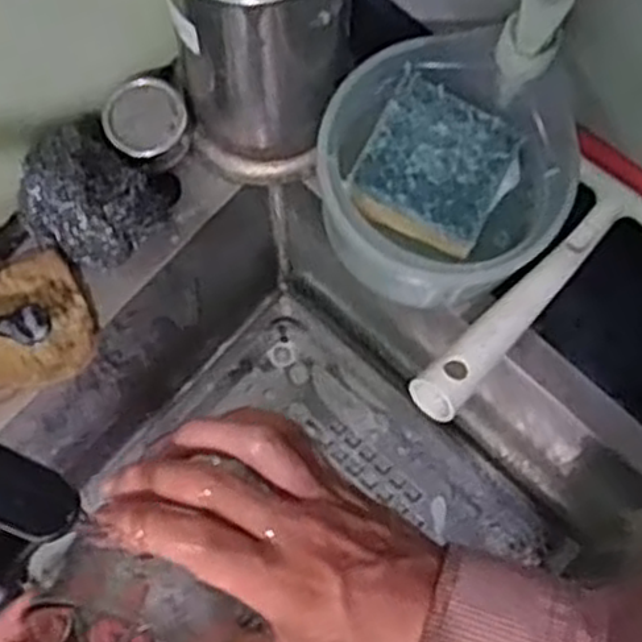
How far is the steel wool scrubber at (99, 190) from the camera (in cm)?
55.9
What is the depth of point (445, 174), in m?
0.517
